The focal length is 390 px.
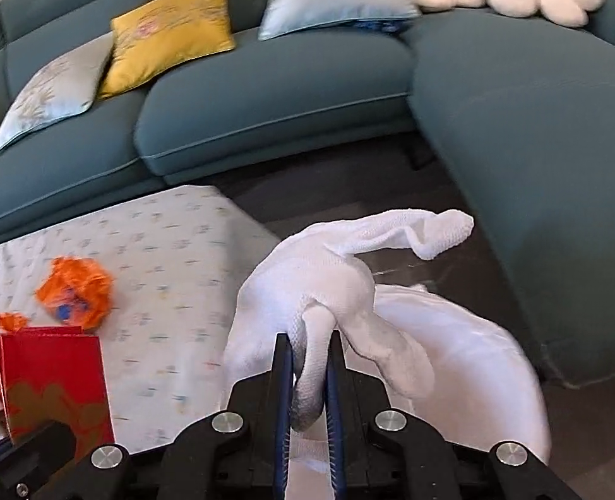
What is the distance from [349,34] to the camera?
913 millimetres

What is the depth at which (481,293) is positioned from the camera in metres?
0.83

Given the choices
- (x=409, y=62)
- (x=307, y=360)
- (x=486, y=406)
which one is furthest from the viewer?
(x=409, y=62)

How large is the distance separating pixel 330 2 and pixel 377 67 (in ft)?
0.83

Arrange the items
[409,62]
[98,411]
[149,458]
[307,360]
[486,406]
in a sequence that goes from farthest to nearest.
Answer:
[409,62], [486,406], [98,411], [307,360], [149,458]

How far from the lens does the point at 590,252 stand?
41.1 centimetres

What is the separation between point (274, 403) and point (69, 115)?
3.856 feet

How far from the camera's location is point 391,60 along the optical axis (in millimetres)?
855

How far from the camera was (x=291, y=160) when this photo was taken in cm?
125.5

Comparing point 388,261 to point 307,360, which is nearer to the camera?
point 307,360

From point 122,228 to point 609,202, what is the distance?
699mm

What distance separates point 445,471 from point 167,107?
0.99 metres

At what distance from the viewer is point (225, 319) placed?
386mm

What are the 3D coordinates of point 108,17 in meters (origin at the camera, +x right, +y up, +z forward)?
(-0.731, 0.853, 1.119)

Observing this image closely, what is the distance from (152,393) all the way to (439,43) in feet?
3.10

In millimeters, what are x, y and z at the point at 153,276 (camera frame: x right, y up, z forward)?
(-181, -31, 436)

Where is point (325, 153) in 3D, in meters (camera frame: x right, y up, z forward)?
(0.059, 0.314, 1.252)

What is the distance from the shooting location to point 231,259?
45.2cm

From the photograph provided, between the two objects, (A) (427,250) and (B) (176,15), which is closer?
(A) (427,250)

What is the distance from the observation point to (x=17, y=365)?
0.12m

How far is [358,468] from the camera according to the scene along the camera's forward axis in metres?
0.07

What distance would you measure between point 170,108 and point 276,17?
40.4cm
